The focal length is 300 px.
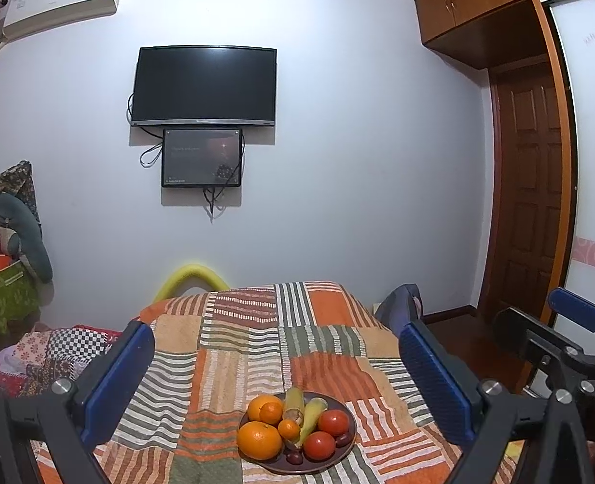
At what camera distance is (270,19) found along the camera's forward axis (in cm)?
134.1

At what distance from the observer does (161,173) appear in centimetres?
129.7

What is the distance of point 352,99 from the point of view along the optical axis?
156.1 centimetres

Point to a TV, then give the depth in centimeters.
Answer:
(203, 86), 126.4 centimeters

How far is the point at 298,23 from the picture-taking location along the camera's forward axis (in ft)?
4.55

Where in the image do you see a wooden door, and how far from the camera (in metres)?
[523,197], 1.635 metres

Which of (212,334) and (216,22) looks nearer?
(212,334)

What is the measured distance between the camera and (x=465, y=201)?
6.365ft

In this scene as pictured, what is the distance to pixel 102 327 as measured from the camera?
1391mm

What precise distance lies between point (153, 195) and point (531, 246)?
7.798 feet

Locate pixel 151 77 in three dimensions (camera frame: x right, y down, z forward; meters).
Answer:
(-0.710, -0.815, 1.175)

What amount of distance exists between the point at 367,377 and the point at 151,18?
1.89m

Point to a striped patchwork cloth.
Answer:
[229, 362]

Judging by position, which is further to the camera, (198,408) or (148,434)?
(198,408)

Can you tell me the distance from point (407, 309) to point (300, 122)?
1.21 meters

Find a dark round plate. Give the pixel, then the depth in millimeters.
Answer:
(328,462), 349 millimeters

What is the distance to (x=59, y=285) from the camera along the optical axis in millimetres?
1273

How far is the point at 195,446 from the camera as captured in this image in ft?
1.24

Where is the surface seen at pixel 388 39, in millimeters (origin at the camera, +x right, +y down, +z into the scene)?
(615, -1307, 1548)

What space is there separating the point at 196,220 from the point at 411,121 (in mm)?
1429

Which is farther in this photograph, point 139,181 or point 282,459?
point 139,181
